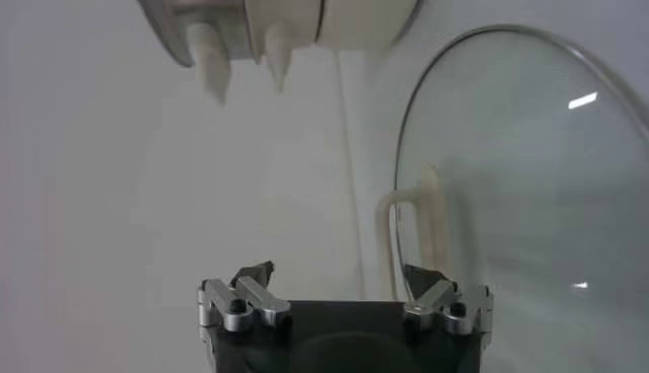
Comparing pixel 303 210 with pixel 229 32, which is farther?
pixel 303 210

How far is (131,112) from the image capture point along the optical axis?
59.7 cm

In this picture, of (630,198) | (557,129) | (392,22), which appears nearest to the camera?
(630,198)

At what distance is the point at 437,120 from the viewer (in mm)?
289

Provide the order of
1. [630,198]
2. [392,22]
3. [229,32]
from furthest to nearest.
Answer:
[392,22] > [229,32] > [630,198]

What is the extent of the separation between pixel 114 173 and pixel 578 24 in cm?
65.5

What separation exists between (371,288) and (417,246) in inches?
8.99

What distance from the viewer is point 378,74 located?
1.380ft

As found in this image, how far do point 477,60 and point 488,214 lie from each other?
0.353 ft

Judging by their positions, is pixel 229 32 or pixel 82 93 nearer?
pixel 229 32

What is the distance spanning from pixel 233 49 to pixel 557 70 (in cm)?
22.7

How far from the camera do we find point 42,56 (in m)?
0.58

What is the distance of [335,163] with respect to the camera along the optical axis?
2.063 ft

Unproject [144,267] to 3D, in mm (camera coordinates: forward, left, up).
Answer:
(574, 315, -137)

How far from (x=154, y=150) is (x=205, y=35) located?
1.332 ft

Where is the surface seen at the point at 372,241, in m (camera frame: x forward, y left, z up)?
(0.524, -0.073, -0.084)

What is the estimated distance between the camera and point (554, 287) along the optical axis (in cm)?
18.6

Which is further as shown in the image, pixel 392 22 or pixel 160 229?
pixel 160 229

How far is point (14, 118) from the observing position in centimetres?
57.0

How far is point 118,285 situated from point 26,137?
0.988 ft

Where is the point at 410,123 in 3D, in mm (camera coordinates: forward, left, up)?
(345, -87, 67)

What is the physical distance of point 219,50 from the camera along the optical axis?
0.27 metres

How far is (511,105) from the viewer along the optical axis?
20.2 centimetres
